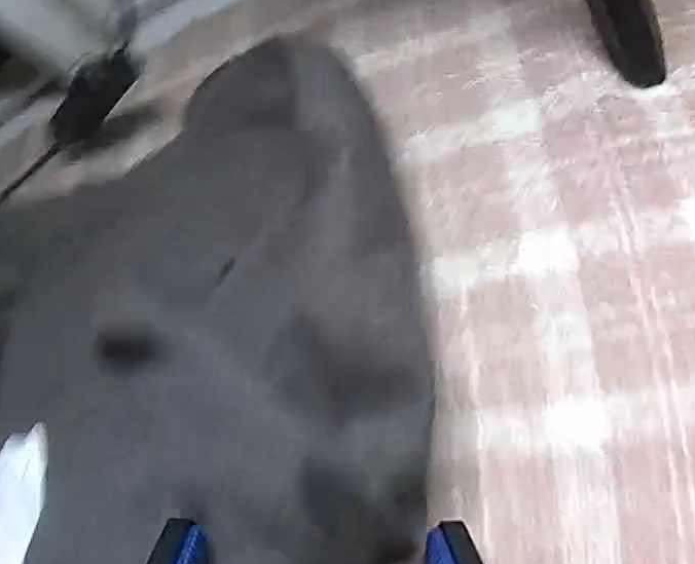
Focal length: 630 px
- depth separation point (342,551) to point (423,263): 0.034 m
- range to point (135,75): 0.288 m
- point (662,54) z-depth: 0.154 m
